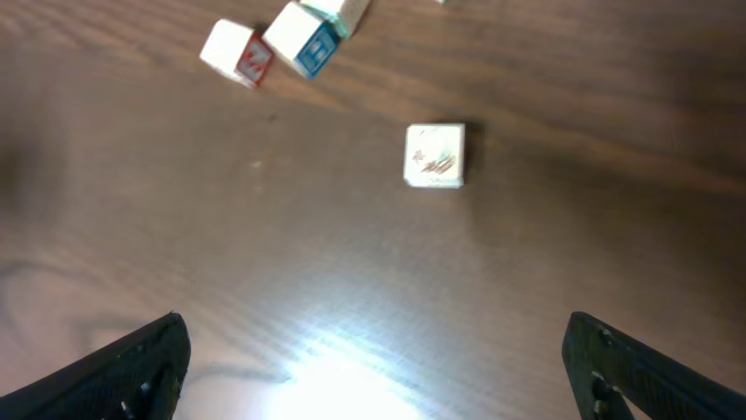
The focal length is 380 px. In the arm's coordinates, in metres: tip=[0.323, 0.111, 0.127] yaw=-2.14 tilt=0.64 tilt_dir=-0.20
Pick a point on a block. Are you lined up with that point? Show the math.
Block: pixel (434, 153)
Spot straight below the gripper: (430, 303)
Error right in the image ≈ 0.007 m
Error up in the image ≈ 0.083 m
Image right, in the arm's axes = (cos(yaw), sin(yaw)) = (cos(-2.14), sin(-2.14)) = (-0.539, -0.842)
Image up, in the arm's axes = (-sin(yaw), cos(yaw)) = (0.842, -0.539)
Move = error right · image right + error up · image up = 0.007 · (-0.539, -0.842) + 0.083 · (0.842, -0.539) = (0.066, -0.051) m
New position = tip + move = (0.323, 0.111) + (0.066, -0.051) = (0.389, 0.060) m
Distance to move = √(0.066² + (-0.051)²) = 0.083 m
Lined up (within 0.02 m)? 0.083 ≥ 0.02, so no
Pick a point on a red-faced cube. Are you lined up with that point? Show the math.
Red-faced cube: pixel (237, 53)
Spot straight below the gripper: (430, 303)
Error right in the image ≈ -0.120 m
Error up in the image ≈ 0.161 m
Image right, in the arm's axes = (cos(yaw), sin(yaw)) = (cos(-2.14), sin(-2.14)) = (-0.539, -0.842)
Image up, in the arm's axes = (-sin(yaw), cos(yaw)) = (0.842, -0.539)
Move = error right · image right + error up · image up = -0.120 · (-0.539, -0.842) + 0.161 · (0.842, -0.539) = (0.200, 0.014) m
New position = tip + move = (0.323, 0.111) + (0.200, 0.014) = (0.523, 0.125) m
Distance to move = √(0.200² + 0.014²) = 0.200 m
Lined up (within 0.02 m)? 0.200 ≥ 0.02, so no
